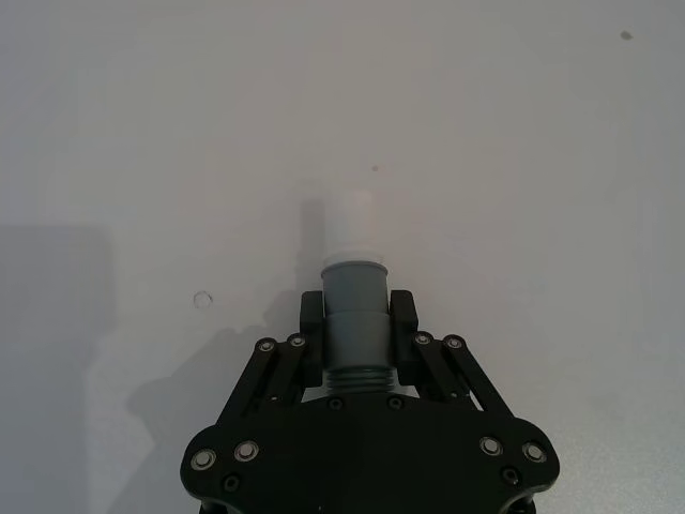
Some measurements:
The pipe @ [353, 288] is at a depth of 6.1 inches.
The z-distance from the camera to the surface at [92, 300] is 6.5 inches.
In this image, the depth of the surface at [30, 438] is roughly 5.8 inches.
Of the surface at [223, 142] and the surface at [405, 362], the shallower in depth is the surface at [405, 362].
From the viewpoint, the surface at [344, 150] is farther than the surface at [453, 358] by approximately 1.9 inches.
The segment joining the pipe @ [353, 288] and the surface at [223, 142] has a length of 3.6 inches.
